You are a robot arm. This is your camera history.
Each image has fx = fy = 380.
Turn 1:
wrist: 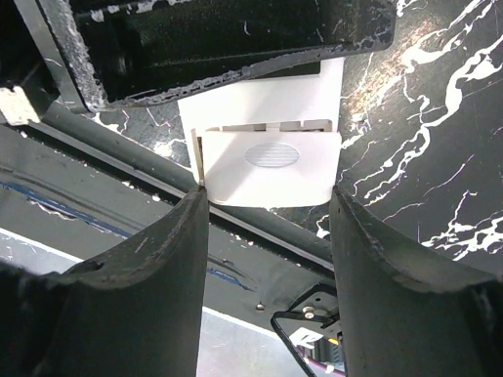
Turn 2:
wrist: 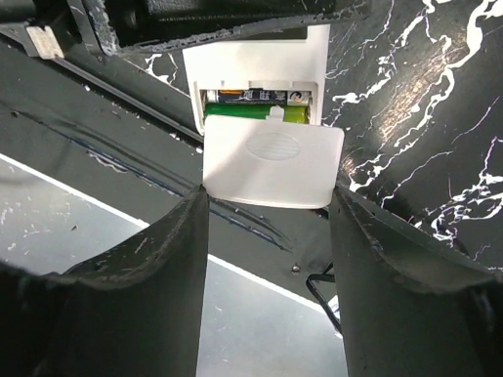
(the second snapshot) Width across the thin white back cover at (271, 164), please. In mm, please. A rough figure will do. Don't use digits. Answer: thirty-three millimetres
